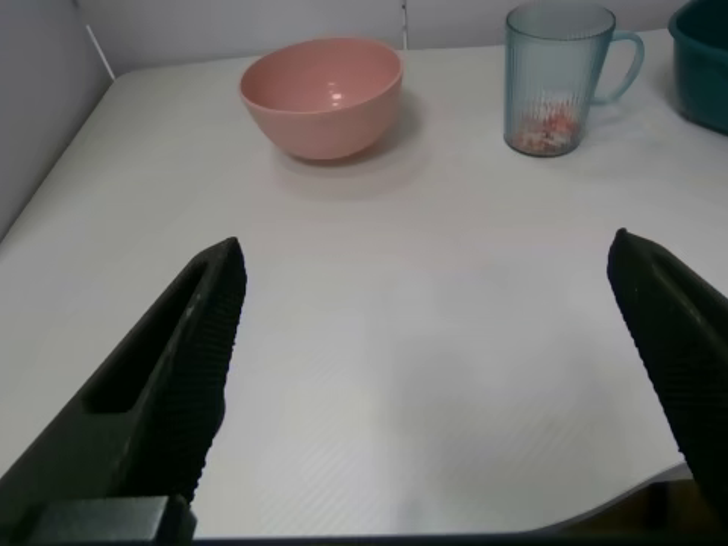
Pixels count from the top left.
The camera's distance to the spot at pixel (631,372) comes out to 278 mm.
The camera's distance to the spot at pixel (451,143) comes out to 468 mm.
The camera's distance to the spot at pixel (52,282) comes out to 396 mm.
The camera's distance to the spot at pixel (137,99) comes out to 617 mm.
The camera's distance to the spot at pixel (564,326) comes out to 307 mm.
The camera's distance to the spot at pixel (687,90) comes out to 420 mm.
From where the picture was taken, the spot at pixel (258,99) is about 465 mm away.
